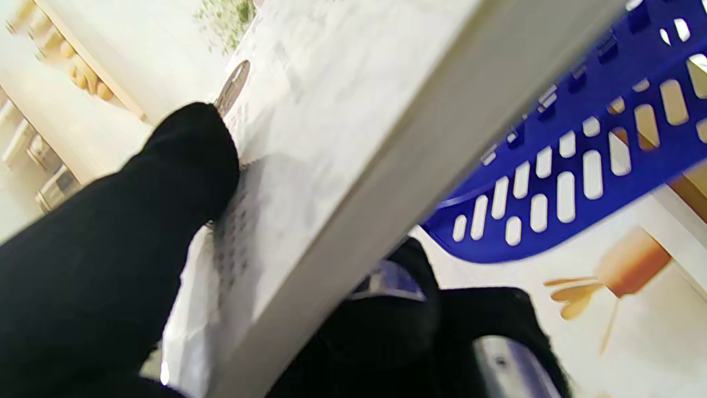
Input: What's farther from the viewpoint: point x=23, y=172 or point x=695, y=358?
Output: Point x=23, y=172 lies farther out.
Input: is the camera less than 16 in away from point x=184, y=35
(Y/N)
Output: N
Input: How far does point x=152, y=24 lie from the point of view of this shot? [inches]
Output: It's 28.3 in away.
Input: At what distance from the camera does point x=675, y=329 appear? [inches]
Output: 21.2 in or so.
Input: Would point x=86, y=144 be more than 10 in from the camera in this shot? (Y/N)
Output: Y
Input: is the camera less than 30 in away from point x=630, y=219
(Y/N)
Output: Y
